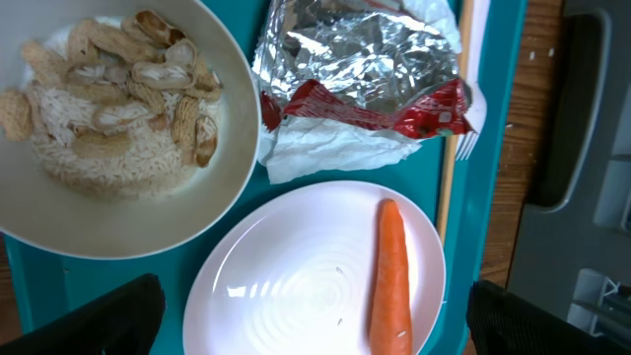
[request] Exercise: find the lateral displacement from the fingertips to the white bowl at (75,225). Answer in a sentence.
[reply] The lateral shift required before the jaws line up with the white bowl at (75,225) is 11.3cm to the left.
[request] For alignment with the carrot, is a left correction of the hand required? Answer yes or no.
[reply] No
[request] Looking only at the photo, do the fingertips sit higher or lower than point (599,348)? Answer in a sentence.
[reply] In the photo, the fingertips appear higher than point (599,348).
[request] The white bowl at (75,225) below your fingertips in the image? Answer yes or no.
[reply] No.
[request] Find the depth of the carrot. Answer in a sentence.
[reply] In this image, the depth of the carrot is roughly 23.1cm.
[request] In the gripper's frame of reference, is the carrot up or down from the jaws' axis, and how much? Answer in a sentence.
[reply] On the wrist cam picture, the carrot is away from where the fingers aim, vertically, by 12.2cm down.
